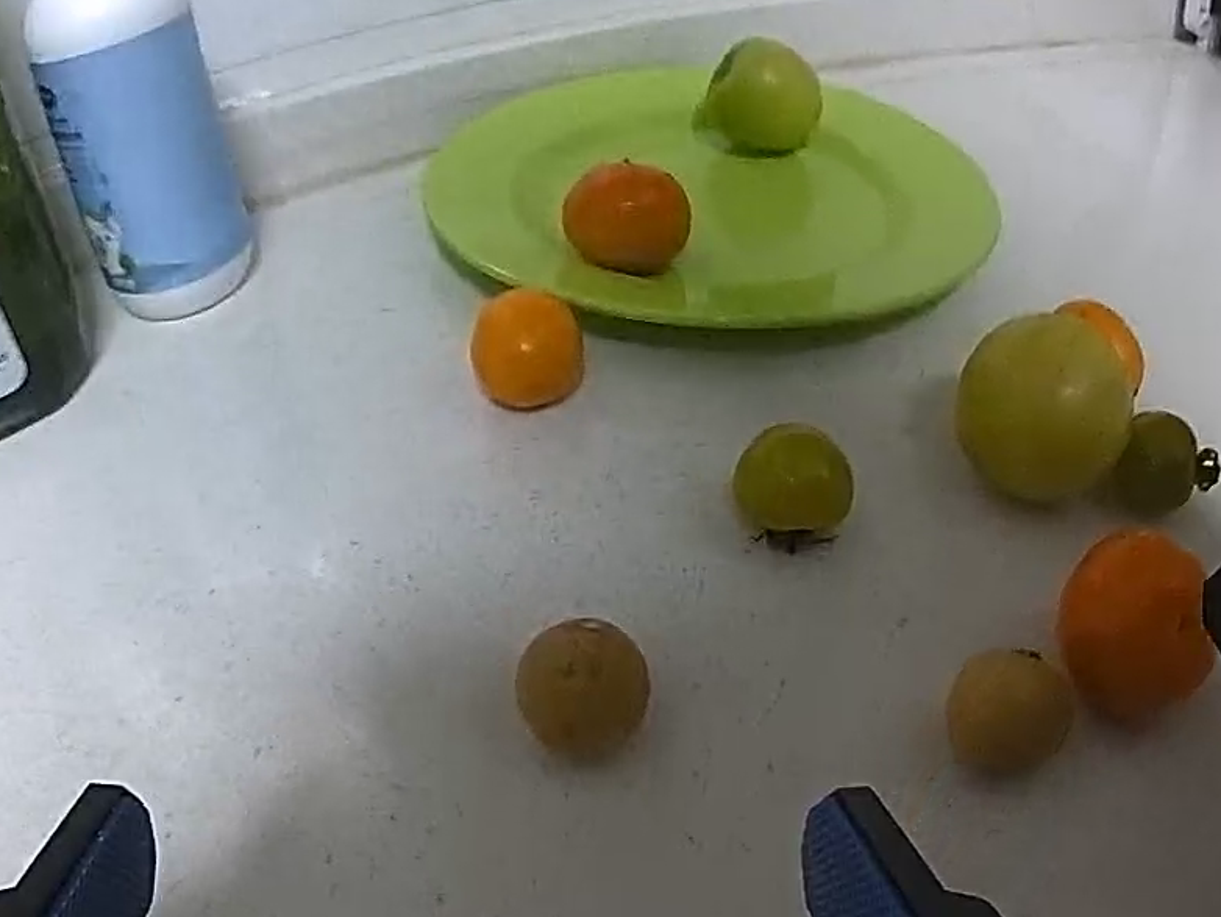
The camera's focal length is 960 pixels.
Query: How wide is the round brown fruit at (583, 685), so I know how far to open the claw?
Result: 2.7 cm
